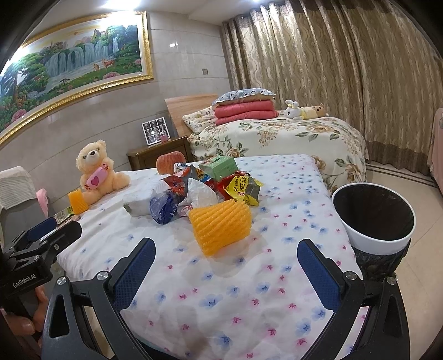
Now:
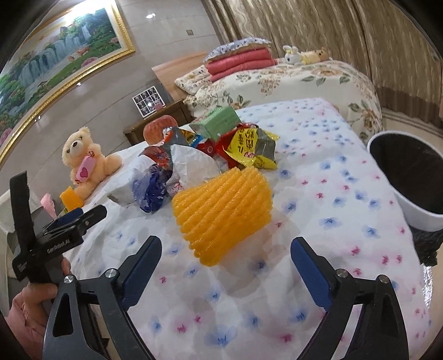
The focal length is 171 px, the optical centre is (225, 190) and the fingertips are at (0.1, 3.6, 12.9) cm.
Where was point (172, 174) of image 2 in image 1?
[185, 198]
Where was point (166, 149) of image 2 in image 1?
[184, 180]
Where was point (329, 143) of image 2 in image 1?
[300, 191]
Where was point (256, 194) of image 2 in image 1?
[242, 215]
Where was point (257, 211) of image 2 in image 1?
[241, 225]
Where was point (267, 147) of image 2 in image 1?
[254, 190]
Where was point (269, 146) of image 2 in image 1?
[255, 189]
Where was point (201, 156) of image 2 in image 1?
[208, 189]
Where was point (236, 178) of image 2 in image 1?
[231, 204]
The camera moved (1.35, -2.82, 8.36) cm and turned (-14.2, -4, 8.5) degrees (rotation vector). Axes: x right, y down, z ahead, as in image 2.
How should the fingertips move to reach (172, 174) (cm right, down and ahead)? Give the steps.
Same point in image 1: (185, 198)
Lens distortion: small
Without the rotation = (185, 198) rotated by (14.2, 4, -8.5) degrees = (195, 160)
Parallax in x = 195 - 172 = 23 px
Pixels from centre = 195 - 225 = -30 px
Depth = (focal length · move right - pixels from centre · move ahead) / parallax = (171 · 1.35 - (-30) · 8.36) / 23 = (230.85 - (-250.8)) / 23 = 481.65 / 23 = 20.9 cm
Right of the camera ≈ -6.7 cm
Down from the camera ≈ -2.0 cm
From the fingertips = (right, down, depth) - fingertips = (-6.7, -2.0, 20.9) - (0.1, 3.6, 12.9) = (-6.8, -5.6, 8.0) cm
Between the fingers? no
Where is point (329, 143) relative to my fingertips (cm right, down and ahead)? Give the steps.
Same point in image 1: (300, 191)
Lens distortion: too large to triangulate
Depth by eye ≈ 19.3 cm
Right of the camera ≈ 14.0 cm
Down from the camera ≈ -6.3 cm
From the fingertips = (right, down, depth) - fingertips = (14.0, -6.3, 19.3) - (0.1, 3.6, 12.9) = (13.9, -9.9, 6.4) cm
Between the fingers? no
